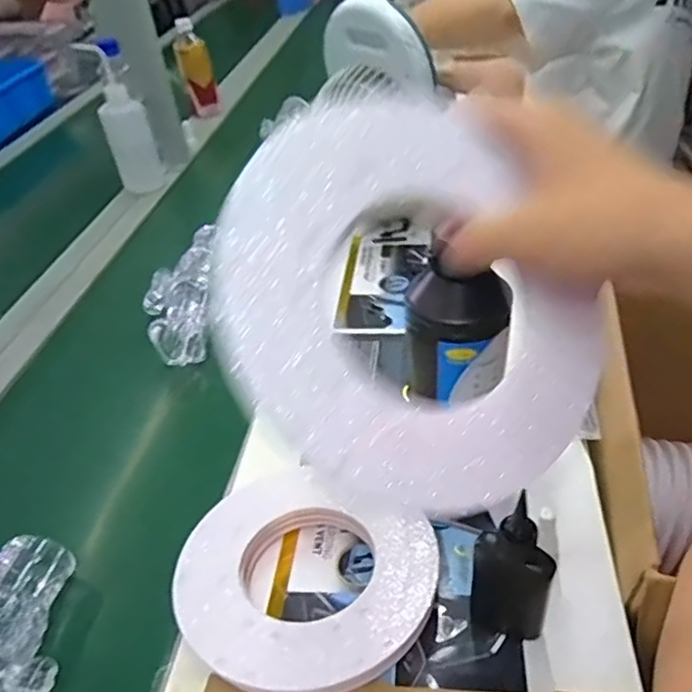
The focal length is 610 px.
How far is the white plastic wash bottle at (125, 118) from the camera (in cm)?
104.0
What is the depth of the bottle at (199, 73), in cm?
135.0
